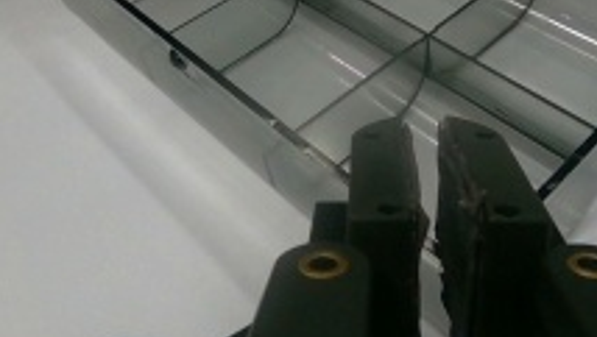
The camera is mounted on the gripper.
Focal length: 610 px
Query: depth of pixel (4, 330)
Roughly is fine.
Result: about 16 centimetres
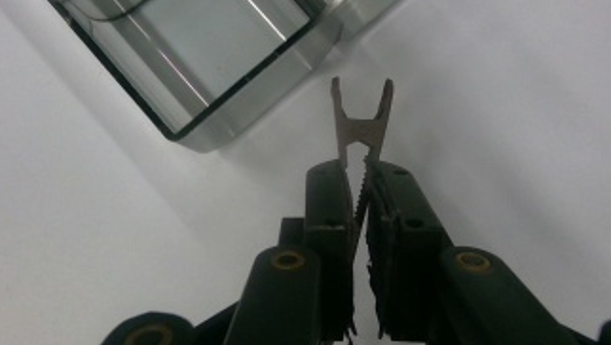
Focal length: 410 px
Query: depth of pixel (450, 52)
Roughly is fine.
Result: about 16 centimetres
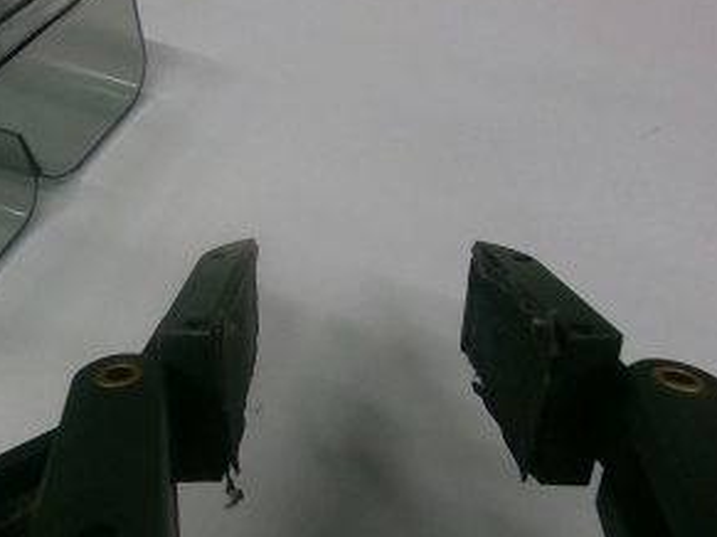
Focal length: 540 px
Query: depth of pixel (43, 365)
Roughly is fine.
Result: about 12 centimetres
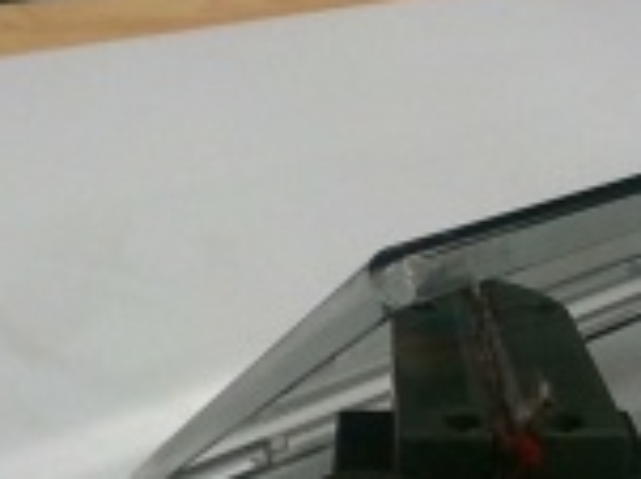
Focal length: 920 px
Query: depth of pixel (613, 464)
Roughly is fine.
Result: about 7 centimetres
